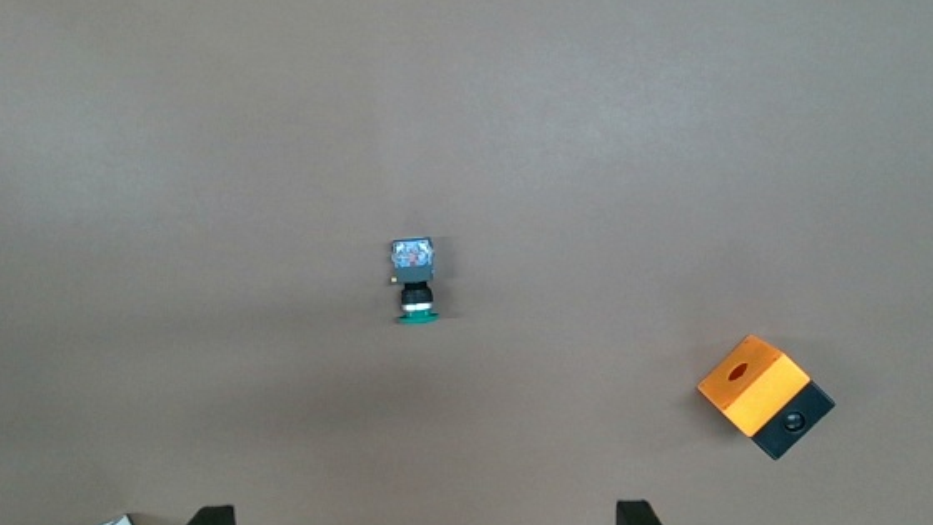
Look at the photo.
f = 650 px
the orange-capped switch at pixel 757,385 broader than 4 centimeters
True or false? true
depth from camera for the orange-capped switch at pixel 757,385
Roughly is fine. 55 centimeters
